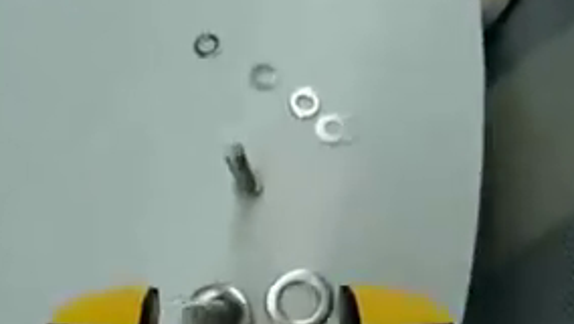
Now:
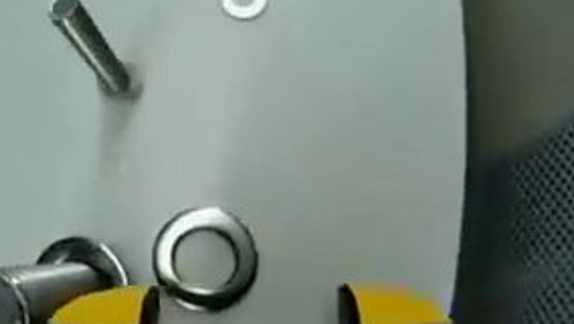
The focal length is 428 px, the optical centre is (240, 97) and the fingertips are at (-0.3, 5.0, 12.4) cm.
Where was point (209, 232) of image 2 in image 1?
[302, 284]
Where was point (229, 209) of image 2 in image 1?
[316, 270]
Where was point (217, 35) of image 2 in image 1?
[314, 156]
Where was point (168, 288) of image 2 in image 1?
[272, 319]
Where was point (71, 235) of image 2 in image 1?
[214, 282]
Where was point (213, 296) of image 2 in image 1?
out of view
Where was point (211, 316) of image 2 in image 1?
out of view
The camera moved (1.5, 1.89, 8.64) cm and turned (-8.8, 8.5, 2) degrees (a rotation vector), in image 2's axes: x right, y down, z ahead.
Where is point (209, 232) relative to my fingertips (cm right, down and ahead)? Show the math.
Same point in image 1: (302, 284)
Lens distortion: too large to triangulate
Depth by eye ≈ 14.6 cm
Right of the camera ≈ -1.1 cm
Down from the camera ≈ 4.8 cm
Offset = (right, down, depth) - fingertips = (-1.1, 4.8, 14.6) - (-0.3, 5.0, 12.4) = (-0.8, -0.2, 2.2) cm
Would the fingertips close on that exact spot? no
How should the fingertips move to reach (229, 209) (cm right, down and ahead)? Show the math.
Same point in image 1: (316, 270)
Lens distortion: too large to triangulate
Depth by eye ≈ 14.9 cm
Right of the camera = (x - centre x) * depth / focal length = (229 - 240) * 14.9 / 428 = -0.4 cm
Down from the camera = (y - centre y) * depth / focal length = (209 - 97) * 14.9 / 428 = 3.9 cm
Offset = (right, down, depth) - fingertips = (-0.4, 3.9, 14.9) - (-0.3, 5.0, 12.4) = (-0.1, -1.1, 2.5) cm
Would the fingertips close on that exact spot? no
